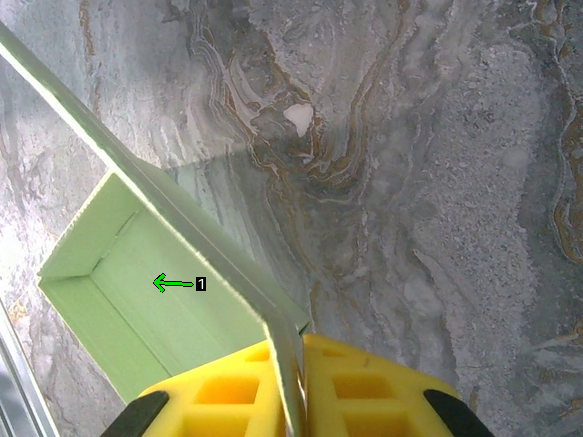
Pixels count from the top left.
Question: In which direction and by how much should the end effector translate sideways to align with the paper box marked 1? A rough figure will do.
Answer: 4 inches left

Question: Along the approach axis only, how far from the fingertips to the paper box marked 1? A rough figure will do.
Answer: 5 inches

